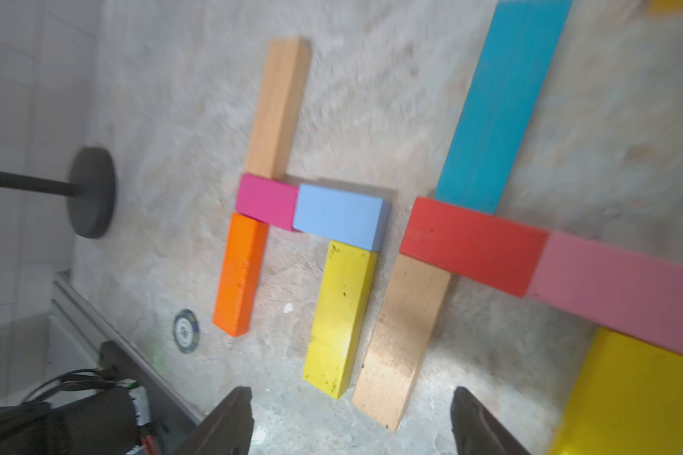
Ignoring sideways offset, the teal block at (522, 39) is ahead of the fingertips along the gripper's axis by 8.0 cm.
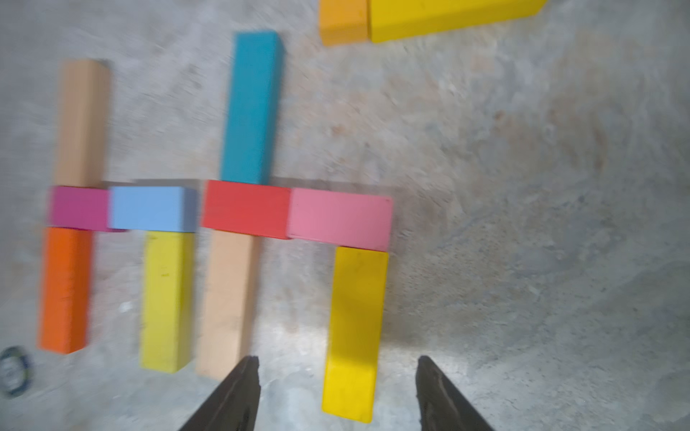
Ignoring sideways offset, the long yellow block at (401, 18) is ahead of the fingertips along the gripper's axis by 10.8 cm.
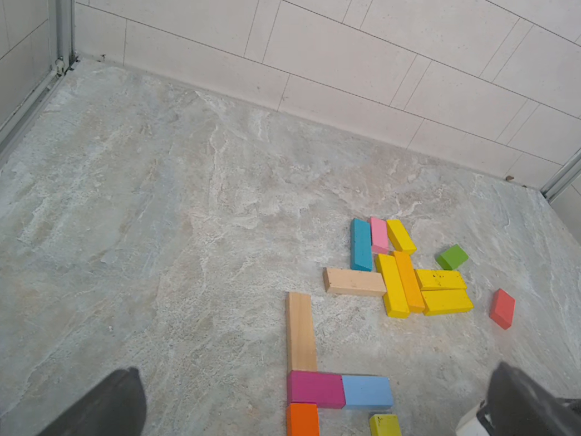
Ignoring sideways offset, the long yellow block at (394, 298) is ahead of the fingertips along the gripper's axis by 31.3 cm.
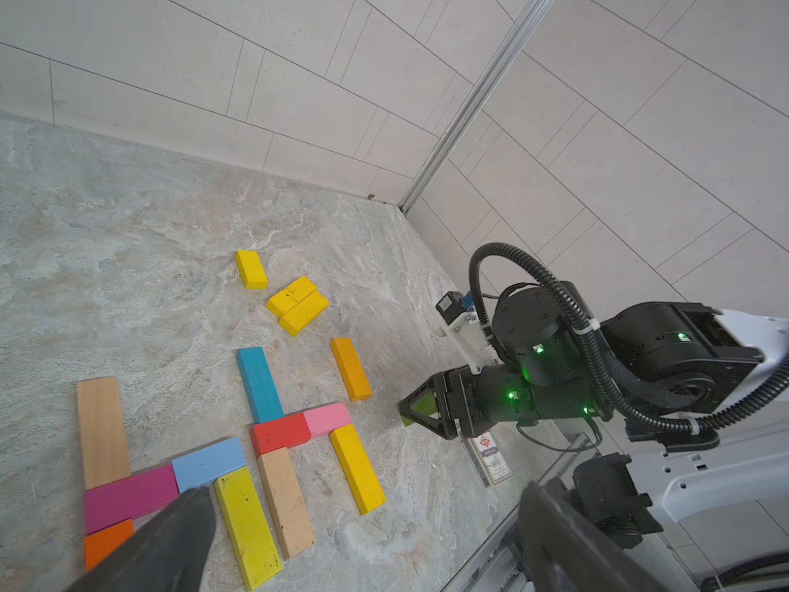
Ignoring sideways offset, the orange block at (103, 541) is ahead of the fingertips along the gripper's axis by 8.0 cm.
